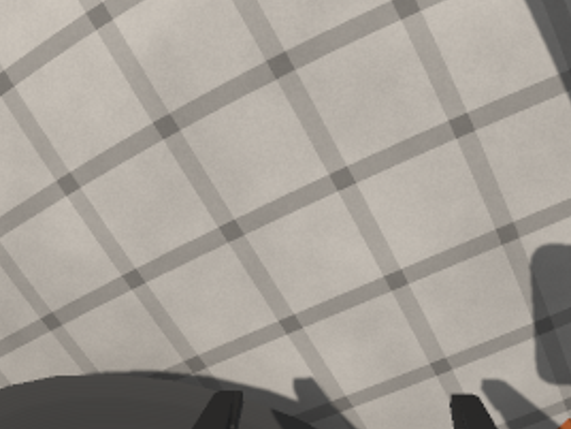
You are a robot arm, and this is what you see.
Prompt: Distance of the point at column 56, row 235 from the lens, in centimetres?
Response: About 19.9cm.

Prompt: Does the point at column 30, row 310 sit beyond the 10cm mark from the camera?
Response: Yes.

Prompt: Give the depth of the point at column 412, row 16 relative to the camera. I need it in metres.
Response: About 0.165m.

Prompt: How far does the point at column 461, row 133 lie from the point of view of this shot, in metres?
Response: About 0.177m.

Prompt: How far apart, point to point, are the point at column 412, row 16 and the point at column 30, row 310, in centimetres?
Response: About 14.5cm.

